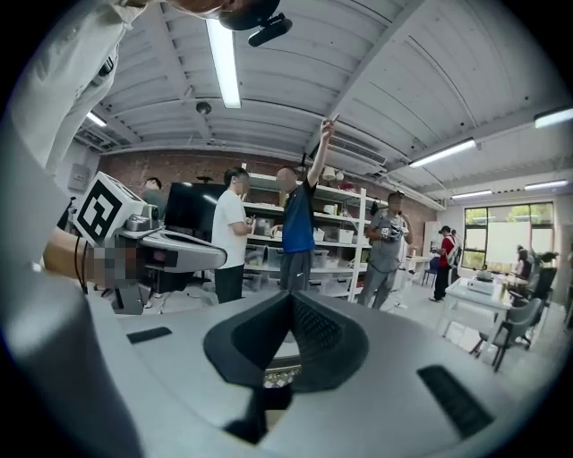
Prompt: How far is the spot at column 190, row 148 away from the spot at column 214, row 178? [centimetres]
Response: about 84.1 centimetres

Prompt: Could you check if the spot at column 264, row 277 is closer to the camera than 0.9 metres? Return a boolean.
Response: false

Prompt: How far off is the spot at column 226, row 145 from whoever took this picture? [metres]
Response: about 2.230 metres

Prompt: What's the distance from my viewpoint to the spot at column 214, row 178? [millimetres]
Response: about 2220 millimetres

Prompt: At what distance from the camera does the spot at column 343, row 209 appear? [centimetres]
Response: about 253.0 centimetres

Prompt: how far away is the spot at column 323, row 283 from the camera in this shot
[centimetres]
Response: about 188.3 centimetres

